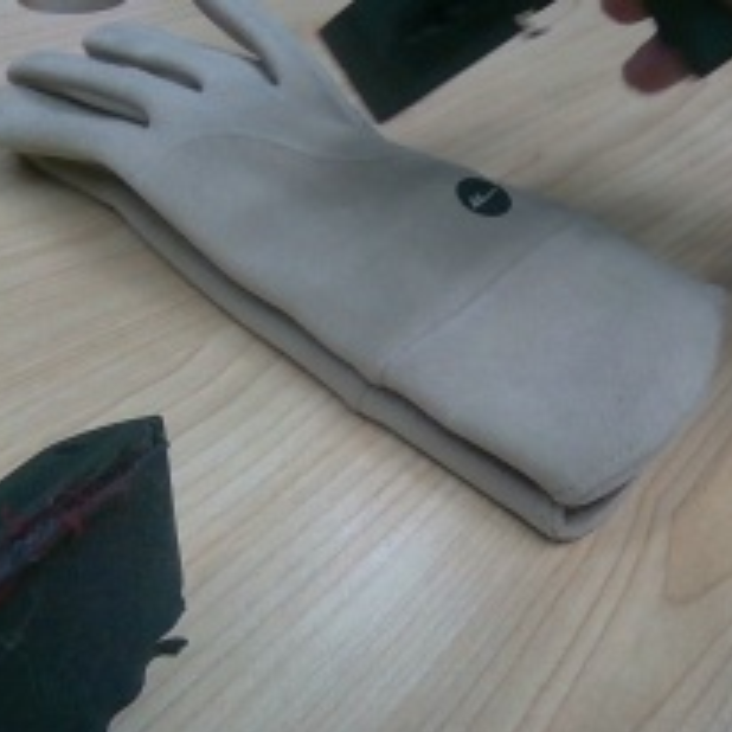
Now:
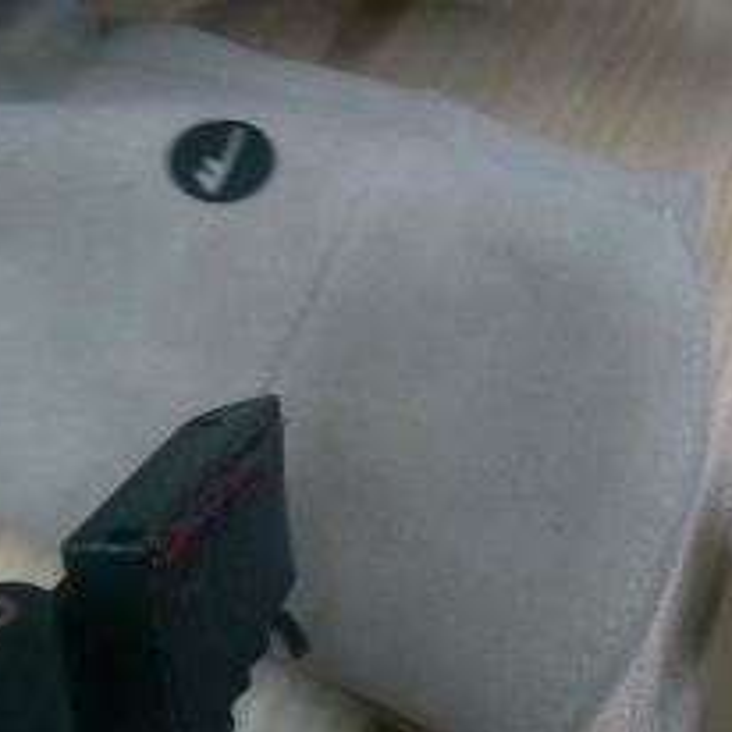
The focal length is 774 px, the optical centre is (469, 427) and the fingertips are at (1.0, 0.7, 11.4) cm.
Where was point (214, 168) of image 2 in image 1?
[478, 198]
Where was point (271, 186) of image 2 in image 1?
[504, 216]
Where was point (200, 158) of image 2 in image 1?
[473, 191]
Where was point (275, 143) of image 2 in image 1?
[511, 200]
